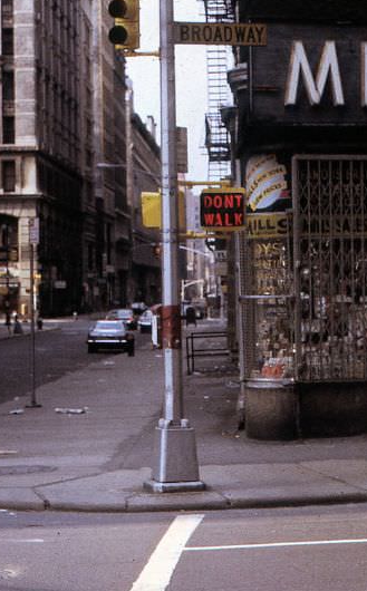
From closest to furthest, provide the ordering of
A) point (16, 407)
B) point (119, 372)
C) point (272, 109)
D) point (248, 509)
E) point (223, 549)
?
point (223, 549), point (248, 509), point (272, 109), point (16, 407), point (119, 372)

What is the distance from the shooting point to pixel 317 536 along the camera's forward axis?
10776 mm

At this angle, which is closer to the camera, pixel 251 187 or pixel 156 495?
pixel 156 495

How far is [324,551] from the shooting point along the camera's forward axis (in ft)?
33.0

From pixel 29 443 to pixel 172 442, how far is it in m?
5.35

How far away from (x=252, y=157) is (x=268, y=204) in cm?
71

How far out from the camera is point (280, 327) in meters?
17.7

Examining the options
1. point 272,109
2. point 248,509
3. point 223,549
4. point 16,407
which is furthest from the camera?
point 16,407

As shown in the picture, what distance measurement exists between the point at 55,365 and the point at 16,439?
23.3 m

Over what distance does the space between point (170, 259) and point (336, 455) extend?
3957mm

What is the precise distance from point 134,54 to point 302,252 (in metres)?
4.69

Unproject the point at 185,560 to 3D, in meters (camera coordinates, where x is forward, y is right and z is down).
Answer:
(9.89, 0.02, 2.07)

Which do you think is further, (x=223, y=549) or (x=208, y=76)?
(x=208, y=76)

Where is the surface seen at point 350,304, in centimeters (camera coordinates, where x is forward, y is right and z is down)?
(1769, 231, 13)

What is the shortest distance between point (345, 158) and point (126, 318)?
52.3 metres

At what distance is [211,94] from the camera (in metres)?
40.9

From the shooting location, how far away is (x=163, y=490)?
1356cm

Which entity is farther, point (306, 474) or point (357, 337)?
point (357, 337)

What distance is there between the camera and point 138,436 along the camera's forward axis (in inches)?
767

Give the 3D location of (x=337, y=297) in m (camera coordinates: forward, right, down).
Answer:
(17.64, 2.12, 0.03)

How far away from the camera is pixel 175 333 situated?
13.7 metres

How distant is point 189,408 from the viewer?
23.8 m

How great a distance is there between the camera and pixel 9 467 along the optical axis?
1569cm
